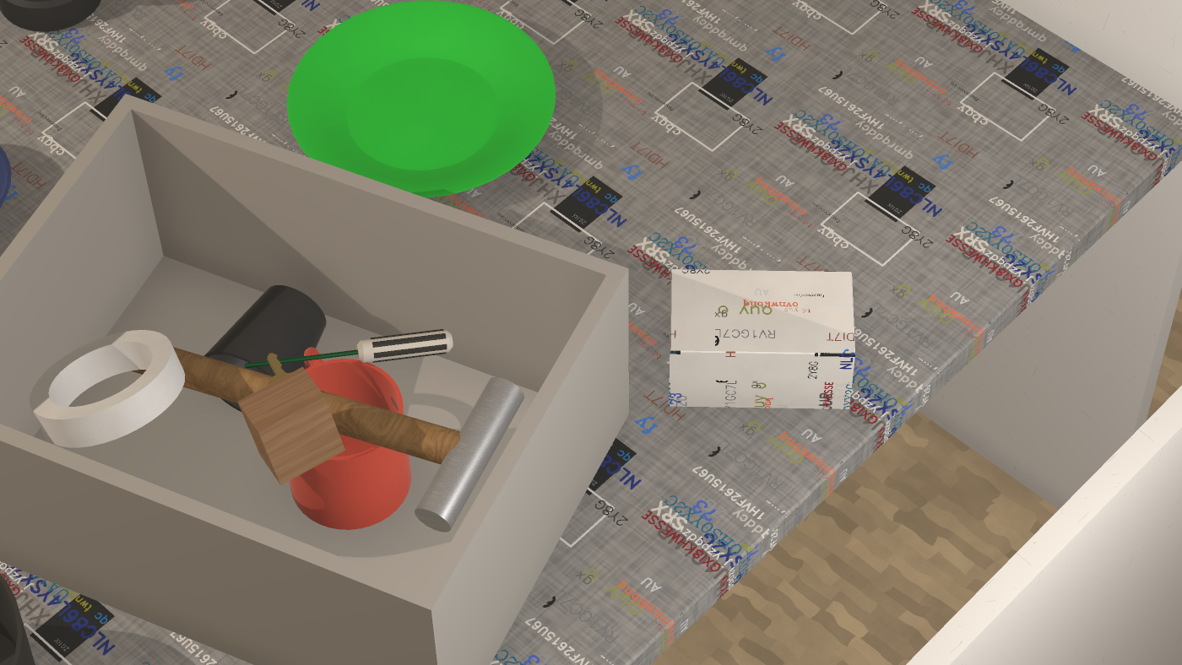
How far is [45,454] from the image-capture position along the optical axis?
1707 millimetres

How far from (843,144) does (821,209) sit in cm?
7.1

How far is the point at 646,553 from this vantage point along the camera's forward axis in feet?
6.092

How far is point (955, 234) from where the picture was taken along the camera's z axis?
203.3 cm

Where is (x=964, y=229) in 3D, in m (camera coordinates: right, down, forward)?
(0.290, -0.080, 2.036)

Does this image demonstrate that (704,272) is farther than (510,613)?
Yes

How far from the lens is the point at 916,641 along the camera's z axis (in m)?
2.506

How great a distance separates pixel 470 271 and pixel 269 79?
0.370 metres

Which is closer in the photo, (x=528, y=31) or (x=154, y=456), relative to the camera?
(x=154, y=456)

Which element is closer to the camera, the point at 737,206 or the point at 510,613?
the point at 510,613

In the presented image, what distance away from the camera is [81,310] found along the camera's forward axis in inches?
75.81

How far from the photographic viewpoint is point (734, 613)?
2.528 metres

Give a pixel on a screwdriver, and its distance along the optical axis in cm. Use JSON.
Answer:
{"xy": [387, 348], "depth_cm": 184.3}

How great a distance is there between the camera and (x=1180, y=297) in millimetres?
2758

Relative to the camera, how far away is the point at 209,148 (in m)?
1.887

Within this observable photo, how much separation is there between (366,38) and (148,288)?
29.5 cm

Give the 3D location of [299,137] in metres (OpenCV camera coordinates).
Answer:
(-0.230, -0.154, 2.071)

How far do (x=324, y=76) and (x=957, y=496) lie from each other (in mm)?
842

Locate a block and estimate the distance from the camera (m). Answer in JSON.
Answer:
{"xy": [291, 425], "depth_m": 1.728}
